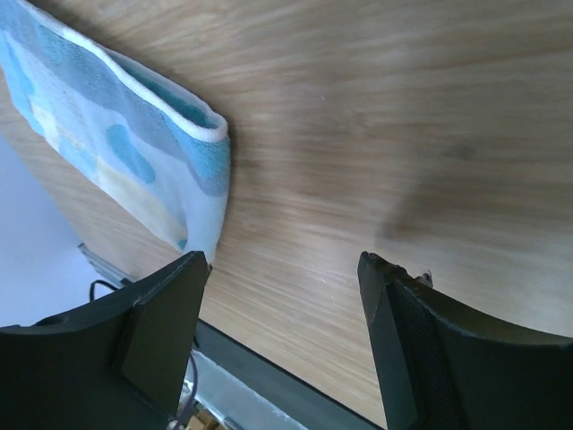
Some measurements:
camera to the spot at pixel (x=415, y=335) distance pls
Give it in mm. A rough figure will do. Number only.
88
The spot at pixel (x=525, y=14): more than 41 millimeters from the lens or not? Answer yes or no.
Yes.
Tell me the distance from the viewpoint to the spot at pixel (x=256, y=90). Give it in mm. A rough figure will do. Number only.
148
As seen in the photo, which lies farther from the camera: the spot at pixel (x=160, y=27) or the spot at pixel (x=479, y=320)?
spot at pixel (x=160, y=27)
